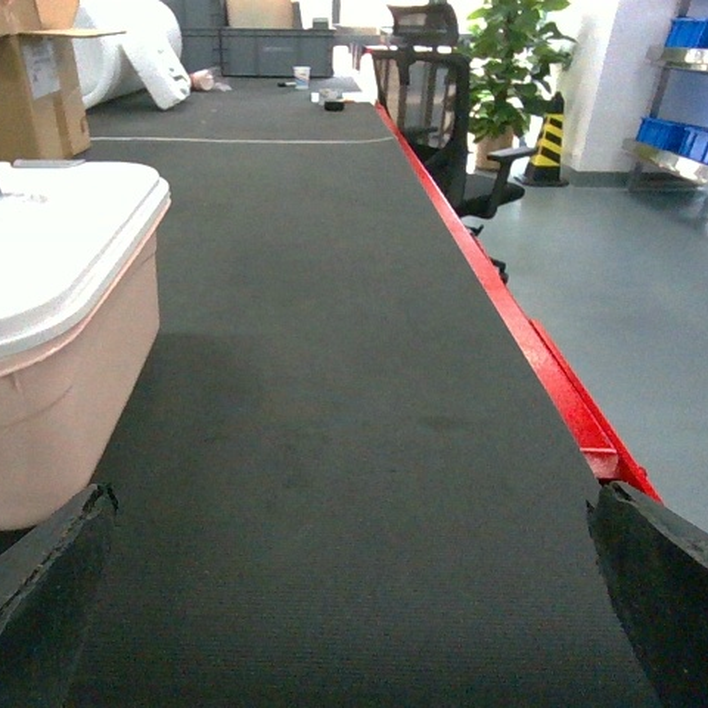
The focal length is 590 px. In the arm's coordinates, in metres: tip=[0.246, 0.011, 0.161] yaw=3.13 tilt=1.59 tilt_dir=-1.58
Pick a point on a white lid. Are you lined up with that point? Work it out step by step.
White lid: pixel (18, 266)
Spot straight below the gripper: below the image
Error right in the image: about -0.168 m
Error up in the image: about 0.235 m
Image right, in the arm's axes = (cos(yaw), sin(yaw)) = (cos(3.13), sin(3.13)) = (-1.000, 0.012)
Image up, in the arm's axes = (-sin(yaw), cos(yaw)) = (-0.012, -1.000)
Move = error right * image right + error up * image up = -0.168 * (-1.000, 0.012) + 0.235 * (-0.012, -1.000) = (0.165, -0.237) m
Goal = tip + move = (0.246, 0.011) + (0.165, -0.237) = (0.411, -0.226) m
Length of the move = sqrt(0.165^2 + (-0.237)^2) = 0.289 m
Lined up (within 0.02 m)? 0.289 >= 0.02, so no
